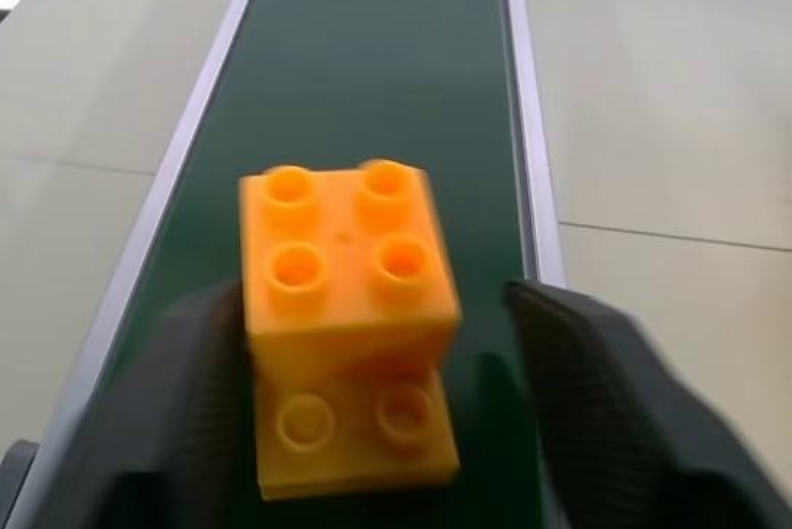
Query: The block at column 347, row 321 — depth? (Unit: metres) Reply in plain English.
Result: The camera sees the block at column 347, row 321 at a depth of 0.084 m.
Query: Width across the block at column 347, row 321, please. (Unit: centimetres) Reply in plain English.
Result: A gripper closing on the block at column 347, row 321 needs an opening of about 3.1 cm.
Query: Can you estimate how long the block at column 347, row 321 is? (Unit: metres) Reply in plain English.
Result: Judging from the image, the block at column 347, row 321 is about 0.053 m long.
